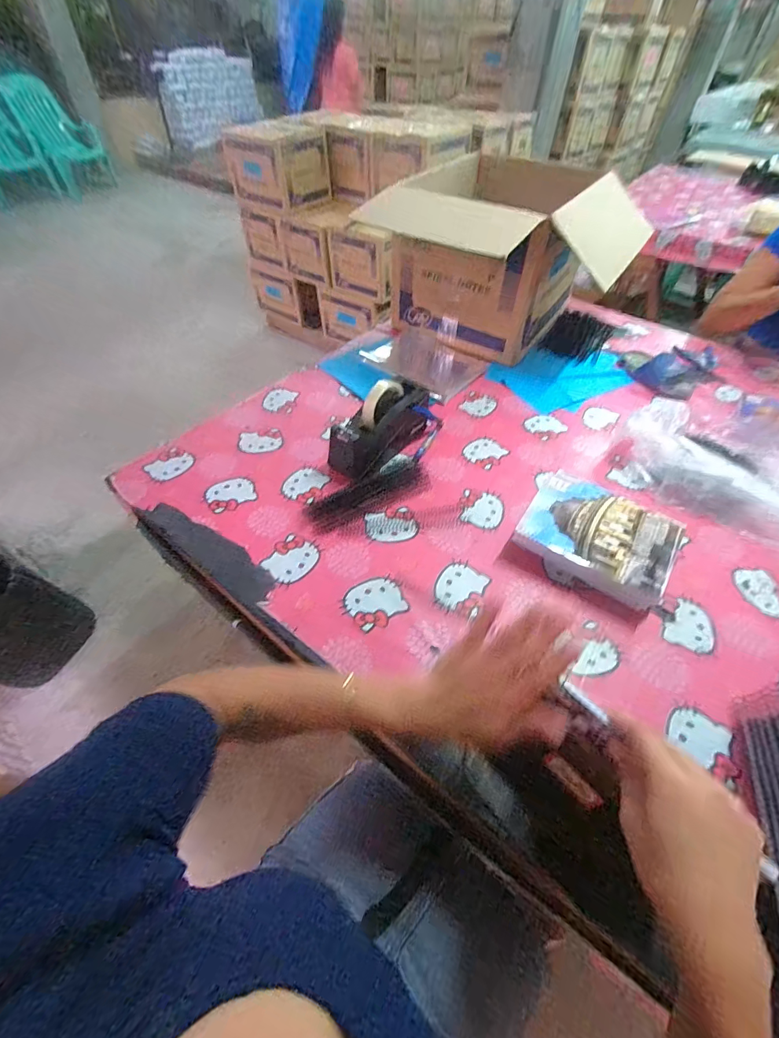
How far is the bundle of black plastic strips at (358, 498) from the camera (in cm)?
69.4
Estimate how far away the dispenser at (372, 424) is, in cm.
73.1
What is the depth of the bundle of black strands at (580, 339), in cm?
107.4
